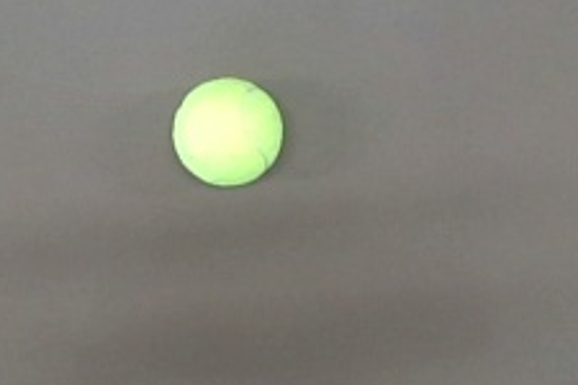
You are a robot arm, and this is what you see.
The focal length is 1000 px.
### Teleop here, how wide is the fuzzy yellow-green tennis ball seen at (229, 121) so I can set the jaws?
65 mm

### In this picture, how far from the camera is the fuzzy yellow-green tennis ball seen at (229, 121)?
590 mm

